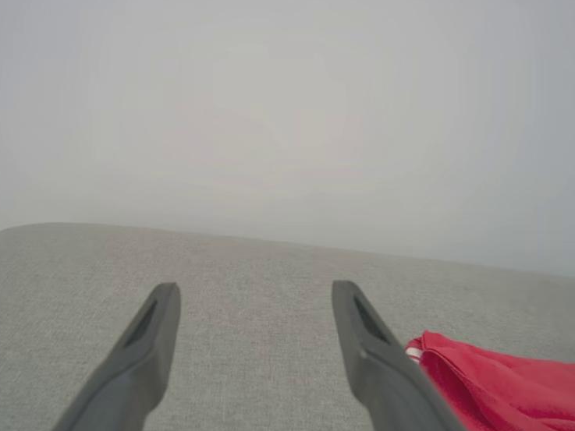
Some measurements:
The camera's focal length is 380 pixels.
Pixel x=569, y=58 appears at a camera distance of 59.7 centimeters.
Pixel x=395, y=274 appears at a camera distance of 43.4 centimeters.
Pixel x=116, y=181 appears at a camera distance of 62.9 centimeters.
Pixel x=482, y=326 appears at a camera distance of 36.3 centimeters.
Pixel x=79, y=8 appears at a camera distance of 52.1 centimeters.
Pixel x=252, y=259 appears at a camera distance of 42.5 centimeters.
